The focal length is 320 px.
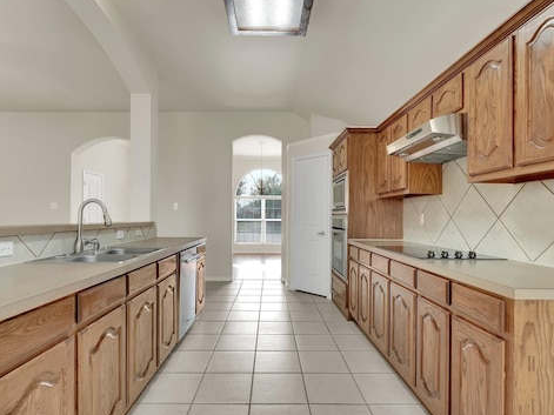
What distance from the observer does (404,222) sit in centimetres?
360

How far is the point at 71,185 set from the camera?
572 centimetres

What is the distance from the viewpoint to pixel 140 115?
12.8 feet

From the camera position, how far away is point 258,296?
4.45 metres

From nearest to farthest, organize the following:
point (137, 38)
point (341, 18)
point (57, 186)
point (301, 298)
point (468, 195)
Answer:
1. point (468, 195)
2. point (341, 18)
3. point (137, 38)
4. point (301, 298)
5. point (57, 186)

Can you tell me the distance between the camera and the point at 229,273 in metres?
5.51

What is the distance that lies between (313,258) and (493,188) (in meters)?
2.72

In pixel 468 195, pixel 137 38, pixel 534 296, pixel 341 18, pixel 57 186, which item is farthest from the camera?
pixel 57 186

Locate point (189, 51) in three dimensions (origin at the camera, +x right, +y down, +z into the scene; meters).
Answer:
(-0.98, -1.75, 3.68)

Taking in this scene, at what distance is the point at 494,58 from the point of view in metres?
1.69

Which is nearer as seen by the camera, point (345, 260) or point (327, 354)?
point (327, 354)

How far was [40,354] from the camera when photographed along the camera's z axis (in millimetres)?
1039

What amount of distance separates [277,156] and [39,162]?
611 centimetres

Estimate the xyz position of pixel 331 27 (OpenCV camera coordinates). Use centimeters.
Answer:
(49, -164, 301)

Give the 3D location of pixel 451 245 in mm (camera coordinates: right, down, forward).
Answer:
(1388, 304, 2602)

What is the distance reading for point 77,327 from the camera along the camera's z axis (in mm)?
1239

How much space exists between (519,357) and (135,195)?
12.3 feet

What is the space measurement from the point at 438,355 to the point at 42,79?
219 inches

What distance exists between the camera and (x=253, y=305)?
13.2 ft

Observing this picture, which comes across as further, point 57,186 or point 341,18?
point 57,186

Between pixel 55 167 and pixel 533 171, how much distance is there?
6.65m

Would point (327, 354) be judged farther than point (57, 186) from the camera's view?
No

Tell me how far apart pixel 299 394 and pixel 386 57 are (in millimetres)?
2855
